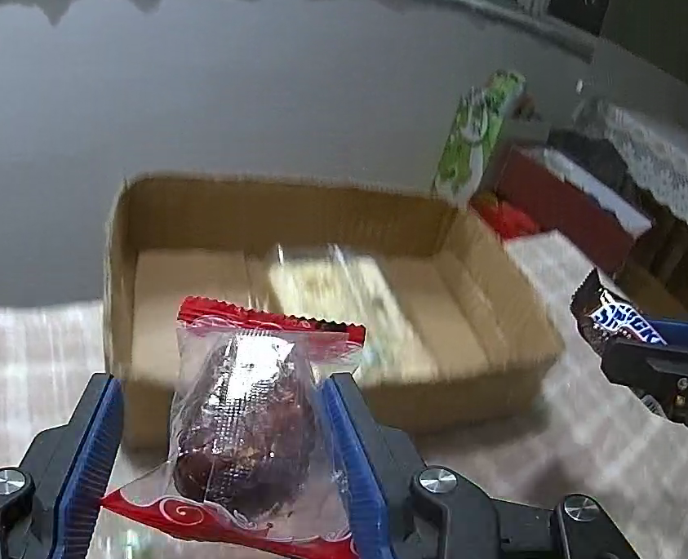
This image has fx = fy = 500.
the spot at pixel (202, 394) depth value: 11.3 cm
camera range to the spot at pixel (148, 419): 20.5 cm
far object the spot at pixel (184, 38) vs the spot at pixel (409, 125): The spot at pixel (409, 125)
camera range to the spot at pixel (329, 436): 10.7 cm
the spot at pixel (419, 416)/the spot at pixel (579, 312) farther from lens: The spot at pixel (419, 416)
